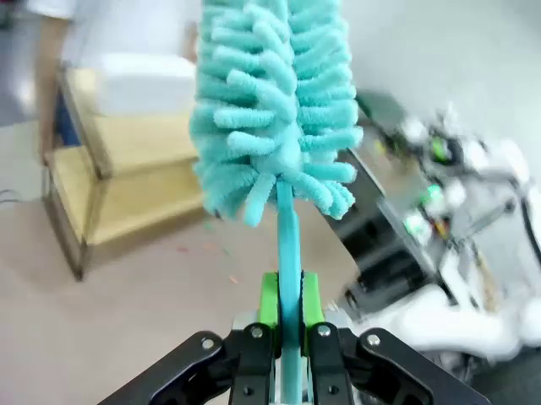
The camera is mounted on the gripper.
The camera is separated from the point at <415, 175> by 243.7 centimetres.
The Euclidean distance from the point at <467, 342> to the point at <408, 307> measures 19.8 centimetres.
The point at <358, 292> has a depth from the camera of 216.2 centimetres.
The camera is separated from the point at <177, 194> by 57.0 centimetres.
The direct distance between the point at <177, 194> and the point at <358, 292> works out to 191.5 centimetres.
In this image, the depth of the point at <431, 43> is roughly 247.0 centimetres.
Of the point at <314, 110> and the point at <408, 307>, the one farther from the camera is the point at <408, 307>.
